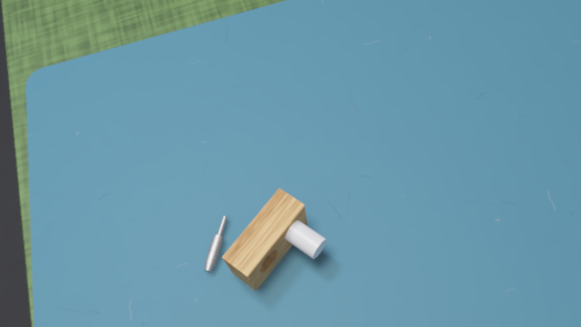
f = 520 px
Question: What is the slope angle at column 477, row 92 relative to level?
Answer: 0 degrees

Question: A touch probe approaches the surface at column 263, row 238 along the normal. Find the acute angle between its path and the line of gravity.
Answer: 0 degrees

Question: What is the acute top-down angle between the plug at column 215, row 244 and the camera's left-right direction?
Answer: 76 degrees

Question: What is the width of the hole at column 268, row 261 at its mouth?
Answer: 2.0 centimetres

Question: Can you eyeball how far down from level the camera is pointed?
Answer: 61 degrees

